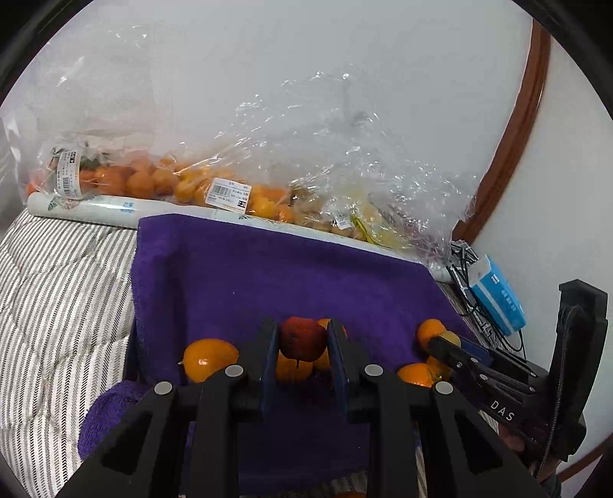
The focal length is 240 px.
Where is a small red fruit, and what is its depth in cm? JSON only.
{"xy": [303, 339], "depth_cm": 11.3}
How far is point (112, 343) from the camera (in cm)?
12.0
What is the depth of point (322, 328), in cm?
12.0
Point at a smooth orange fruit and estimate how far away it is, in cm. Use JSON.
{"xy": [205, 357], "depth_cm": 11.8}
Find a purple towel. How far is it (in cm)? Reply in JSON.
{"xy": [203, 277], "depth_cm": 18.8}
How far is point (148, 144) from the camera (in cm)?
24.0
